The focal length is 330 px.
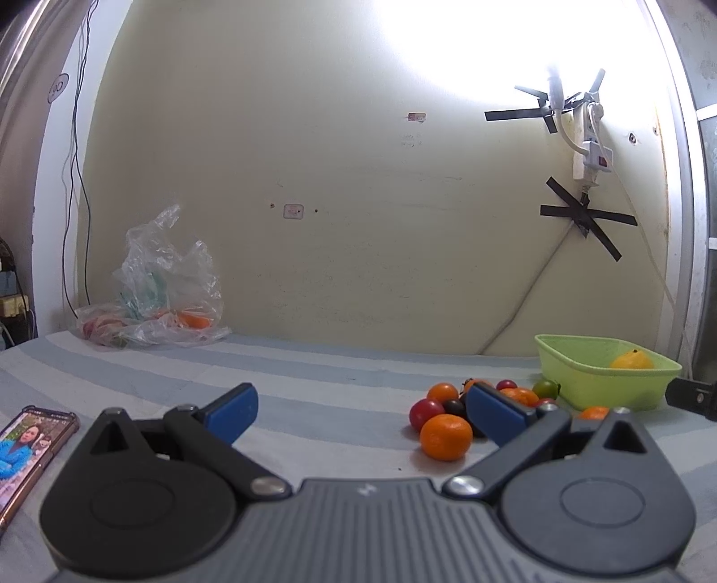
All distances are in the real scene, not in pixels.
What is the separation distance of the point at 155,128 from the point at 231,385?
0.584 metres

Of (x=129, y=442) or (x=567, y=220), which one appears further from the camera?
(x=567, y=220)

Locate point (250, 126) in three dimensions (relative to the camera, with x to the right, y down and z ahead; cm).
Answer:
(-21.1, -33.1, 51.9)

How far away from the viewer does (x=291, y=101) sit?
507mm

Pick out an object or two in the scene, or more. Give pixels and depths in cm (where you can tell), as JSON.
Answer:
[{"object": "clear plastic bag", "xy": [157, 291]}, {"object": "light green plastic tub", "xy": [596, 386], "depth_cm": 27.8}, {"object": "green fruit", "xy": [546, 388], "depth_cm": 31.6}, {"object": "yellow citrus fruit", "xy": [632, 359], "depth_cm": 29.2}, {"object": "phone", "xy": [28, 452]}, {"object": "mandarin", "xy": [447, 437], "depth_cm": 22.3}]

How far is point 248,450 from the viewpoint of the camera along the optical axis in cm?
22.7

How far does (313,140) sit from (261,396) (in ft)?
1.399

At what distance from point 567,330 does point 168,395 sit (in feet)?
2.069

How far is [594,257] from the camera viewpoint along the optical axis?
512 mm

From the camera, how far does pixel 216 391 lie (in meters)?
0.322

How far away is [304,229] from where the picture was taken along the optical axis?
545 millimetres

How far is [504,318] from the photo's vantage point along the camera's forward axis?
1.785ft

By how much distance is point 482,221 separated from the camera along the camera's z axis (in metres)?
0.521

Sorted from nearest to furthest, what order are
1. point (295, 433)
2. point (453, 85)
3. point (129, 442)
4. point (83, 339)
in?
point (129, 442)
point (295, 433)
point (83, 339)
point (453, 85)

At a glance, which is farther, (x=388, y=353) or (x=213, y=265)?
(x=213, y=265)

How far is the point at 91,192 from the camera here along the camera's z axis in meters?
0.558

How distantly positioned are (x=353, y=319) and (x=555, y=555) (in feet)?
1.743

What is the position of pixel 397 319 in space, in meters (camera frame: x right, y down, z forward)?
(0.053, 0.020, 0.559)
